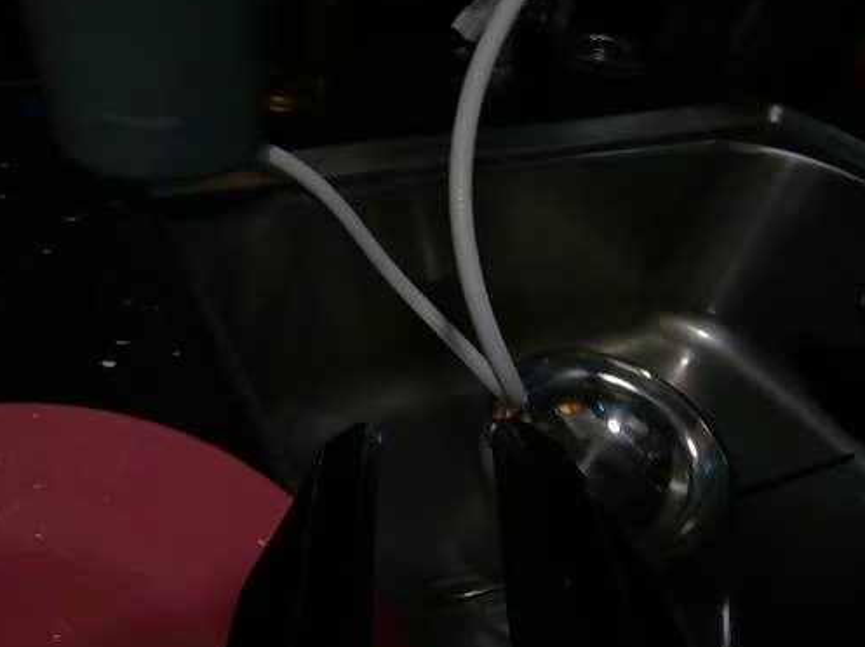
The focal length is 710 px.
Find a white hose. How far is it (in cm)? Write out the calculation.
Position in the image: (274, 157)
Opposite edges: (270, 146), (494, 373)
Apparent span = √((494 − 270)² + (373 − 146)²) = 319 px
Actual span ≈ 16.6 cm
Depth = focal length × actual span ÷ apparent span = 710 × 16.6 ÷ 319 = 36.9 cm
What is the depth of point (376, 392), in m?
0.491
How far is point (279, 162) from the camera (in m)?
0.373
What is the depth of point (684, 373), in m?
0.606
